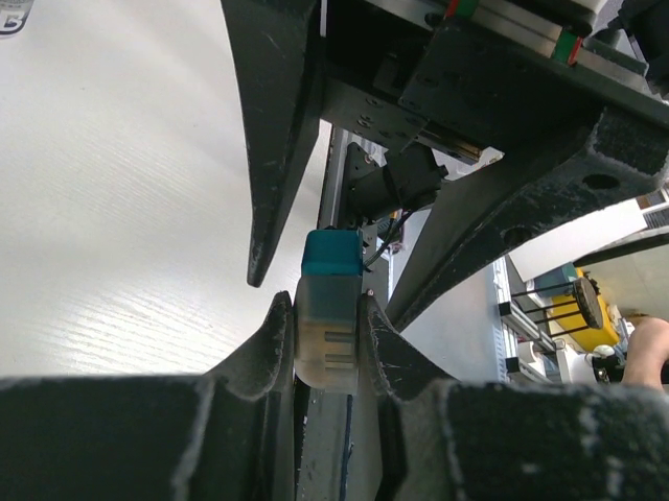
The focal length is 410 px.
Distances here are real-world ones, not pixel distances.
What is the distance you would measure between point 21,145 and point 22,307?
0.116 m

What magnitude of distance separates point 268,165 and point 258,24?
46 mm

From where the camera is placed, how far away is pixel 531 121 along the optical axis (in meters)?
0.113

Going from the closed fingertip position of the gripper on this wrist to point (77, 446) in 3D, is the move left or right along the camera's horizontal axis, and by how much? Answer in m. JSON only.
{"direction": "left", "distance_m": 0.018}

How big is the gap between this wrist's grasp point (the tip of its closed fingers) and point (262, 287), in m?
0.269

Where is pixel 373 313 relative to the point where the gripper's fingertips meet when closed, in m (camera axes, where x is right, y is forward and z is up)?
(0.012, -0.030, 0.000)

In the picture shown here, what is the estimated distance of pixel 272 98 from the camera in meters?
0.115

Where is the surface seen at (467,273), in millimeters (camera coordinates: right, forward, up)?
(46, 145, -7)

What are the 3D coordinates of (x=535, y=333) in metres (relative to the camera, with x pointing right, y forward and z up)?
(0.457, 0.939, -0.185)

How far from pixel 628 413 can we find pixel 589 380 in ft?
3.936

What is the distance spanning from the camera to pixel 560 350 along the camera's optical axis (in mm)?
1008

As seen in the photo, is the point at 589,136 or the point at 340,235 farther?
the point at 340,235

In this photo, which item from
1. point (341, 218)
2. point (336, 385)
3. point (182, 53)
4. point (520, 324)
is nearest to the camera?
point (336, 385)

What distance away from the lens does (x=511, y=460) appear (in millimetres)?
30

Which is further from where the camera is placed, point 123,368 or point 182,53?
point 182,53

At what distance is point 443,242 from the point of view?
149 millimetres

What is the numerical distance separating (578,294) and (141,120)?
9.597ft

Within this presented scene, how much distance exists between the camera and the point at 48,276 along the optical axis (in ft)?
0.886

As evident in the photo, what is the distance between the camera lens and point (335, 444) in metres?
0.407

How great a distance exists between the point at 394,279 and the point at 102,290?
38.9 centimetres

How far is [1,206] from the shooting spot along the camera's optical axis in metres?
0.263

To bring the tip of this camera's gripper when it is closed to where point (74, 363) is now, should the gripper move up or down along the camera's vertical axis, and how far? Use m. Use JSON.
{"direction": "down", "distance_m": 0.055}

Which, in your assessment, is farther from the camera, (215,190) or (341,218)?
(341,218)

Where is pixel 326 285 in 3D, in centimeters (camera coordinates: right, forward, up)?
(-0.4, 14.4, -1.1)

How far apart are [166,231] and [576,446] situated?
35.8 cm

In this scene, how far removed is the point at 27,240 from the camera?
0.879 feet

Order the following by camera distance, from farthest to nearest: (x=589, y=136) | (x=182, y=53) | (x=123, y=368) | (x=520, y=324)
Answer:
(x=520, y=324) → (x=182, y=53) → (x=123, y=368) → (x=589, y=136)
